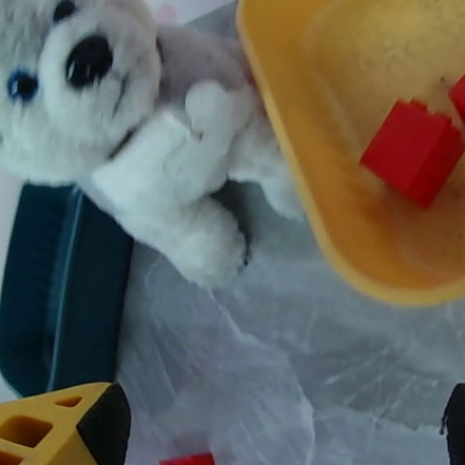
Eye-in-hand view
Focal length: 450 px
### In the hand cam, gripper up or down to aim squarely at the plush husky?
Up.

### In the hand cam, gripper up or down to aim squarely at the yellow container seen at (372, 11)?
Up.

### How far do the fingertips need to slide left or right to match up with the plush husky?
0.082 m to the left.

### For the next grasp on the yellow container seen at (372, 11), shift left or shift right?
Right.

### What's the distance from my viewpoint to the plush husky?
0.145 m.

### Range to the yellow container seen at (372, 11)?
0.280 m.

